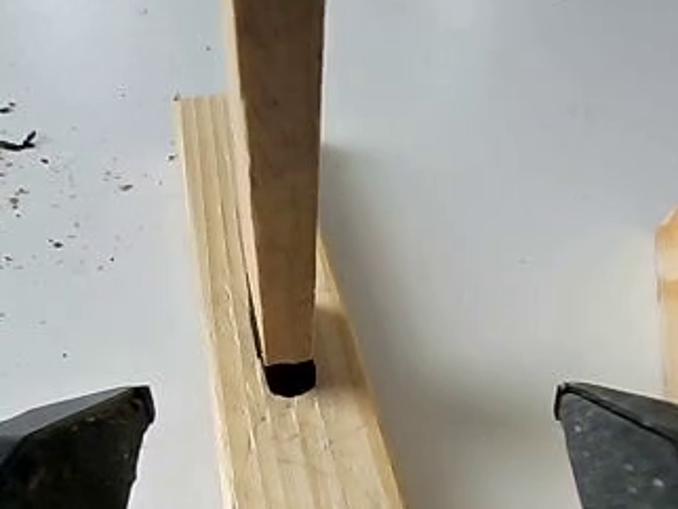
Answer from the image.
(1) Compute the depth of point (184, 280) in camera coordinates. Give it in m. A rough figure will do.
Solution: Maybe 0.18 m.
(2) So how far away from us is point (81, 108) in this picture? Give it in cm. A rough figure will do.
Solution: That's 24 cm.
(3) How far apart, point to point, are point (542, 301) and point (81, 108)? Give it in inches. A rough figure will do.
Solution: About 7 in.
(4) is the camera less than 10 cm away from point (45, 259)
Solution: no
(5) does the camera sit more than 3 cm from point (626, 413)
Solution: yes
